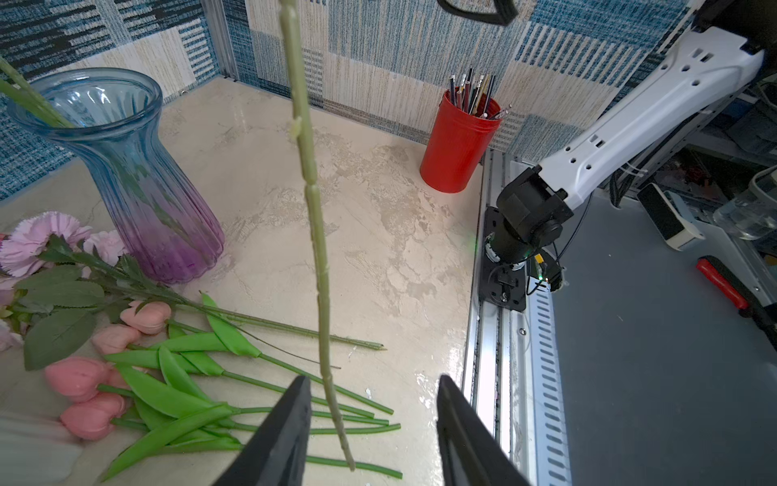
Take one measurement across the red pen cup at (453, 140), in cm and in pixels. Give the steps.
Physical size ≈ 15.0 cm
Edge pixels: (429, 186), (468, 114)
Size in pixels = √((468 − 429)² + (186 − 114)²) = 82 px
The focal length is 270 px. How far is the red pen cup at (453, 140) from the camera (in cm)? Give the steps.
Distance from the camera = focal length × physical size / size in pixels = 270 × 15.0 / 82 = 49.4 cm
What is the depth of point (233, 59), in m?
0.75
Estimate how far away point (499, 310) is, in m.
0.42
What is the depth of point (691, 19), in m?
0.44
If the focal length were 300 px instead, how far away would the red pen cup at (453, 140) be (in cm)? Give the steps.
Distance from the camera = focal length × physical size / size in pixels = 300 × 15.0 / 82 = 54.9 cm
